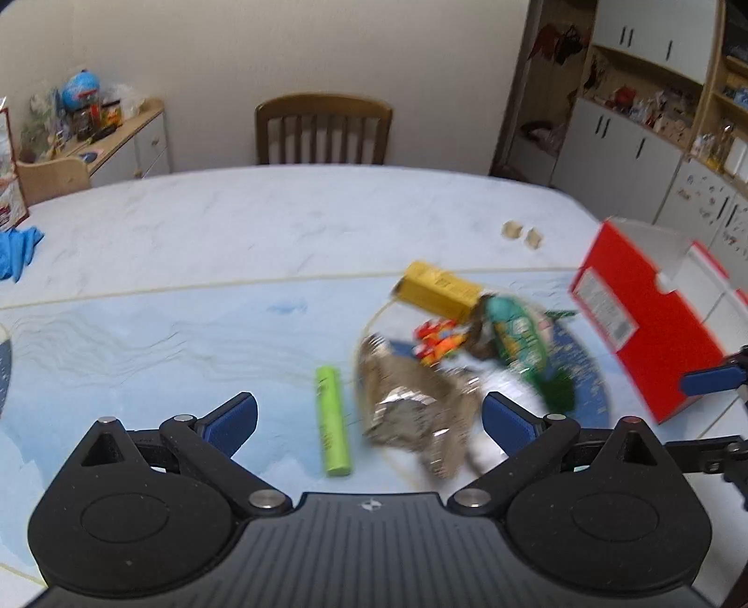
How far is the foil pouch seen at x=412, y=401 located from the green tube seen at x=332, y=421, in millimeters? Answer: approx. 59 millimetres
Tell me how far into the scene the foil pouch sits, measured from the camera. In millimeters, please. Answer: approx. 203 millimetres
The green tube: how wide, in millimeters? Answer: approx. 19 millimetres
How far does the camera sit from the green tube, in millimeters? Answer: approx. 226 millimetres
